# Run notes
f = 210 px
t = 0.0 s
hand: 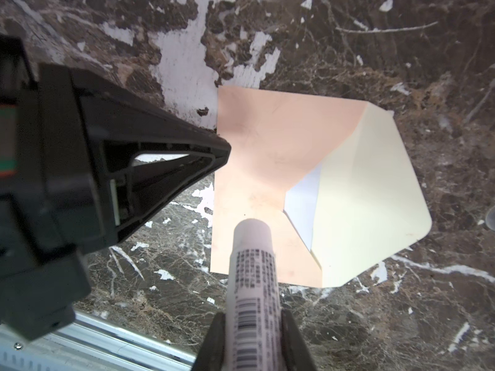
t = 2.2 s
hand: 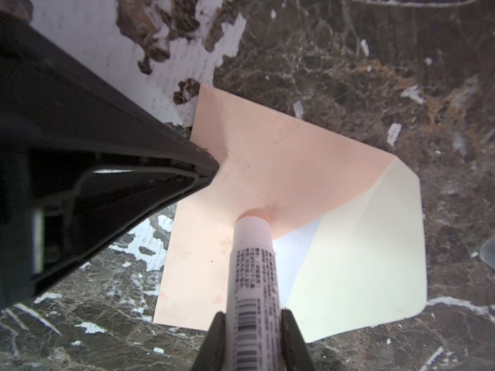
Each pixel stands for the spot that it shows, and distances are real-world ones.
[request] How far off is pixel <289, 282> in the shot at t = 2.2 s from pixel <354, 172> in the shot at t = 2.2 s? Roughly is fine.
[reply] ~8 centimeters.
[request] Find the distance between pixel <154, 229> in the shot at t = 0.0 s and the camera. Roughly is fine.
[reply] ~20 centimeters.
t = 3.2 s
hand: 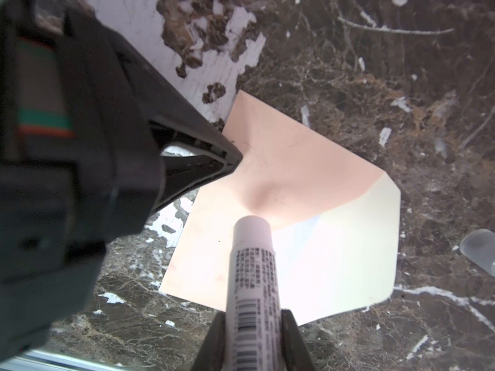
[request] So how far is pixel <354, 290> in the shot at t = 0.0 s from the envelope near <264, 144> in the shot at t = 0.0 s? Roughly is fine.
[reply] ~16 centimeters.
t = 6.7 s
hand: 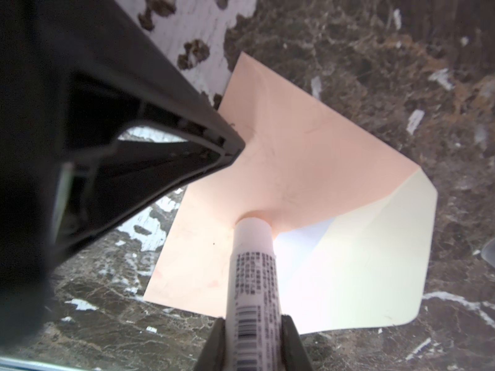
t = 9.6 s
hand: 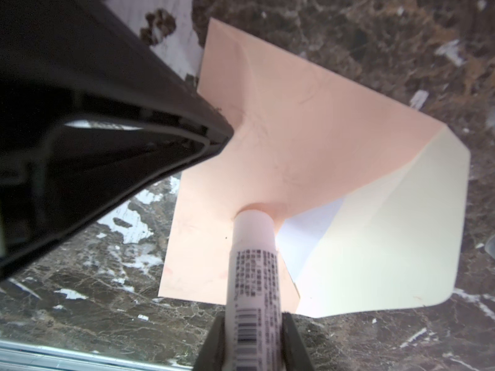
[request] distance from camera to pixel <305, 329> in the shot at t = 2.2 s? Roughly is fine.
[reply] ~17 centimeters.
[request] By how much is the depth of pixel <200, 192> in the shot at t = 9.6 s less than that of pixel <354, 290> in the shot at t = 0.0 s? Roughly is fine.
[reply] 9 centimeters.
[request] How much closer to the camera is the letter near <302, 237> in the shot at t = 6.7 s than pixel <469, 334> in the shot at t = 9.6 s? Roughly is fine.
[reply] 7 centimeters.
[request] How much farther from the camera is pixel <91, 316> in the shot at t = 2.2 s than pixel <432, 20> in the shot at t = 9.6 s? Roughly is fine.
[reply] 8 centimeters.
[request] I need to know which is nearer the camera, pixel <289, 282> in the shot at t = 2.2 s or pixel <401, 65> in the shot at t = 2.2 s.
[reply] Pixel <401, 65> in the shot at t = 2.2 s.
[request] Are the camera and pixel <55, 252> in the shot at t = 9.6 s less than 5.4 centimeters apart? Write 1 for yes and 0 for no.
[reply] 0
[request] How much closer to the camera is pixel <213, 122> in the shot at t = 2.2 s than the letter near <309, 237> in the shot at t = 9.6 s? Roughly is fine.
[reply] 2 centimeters.
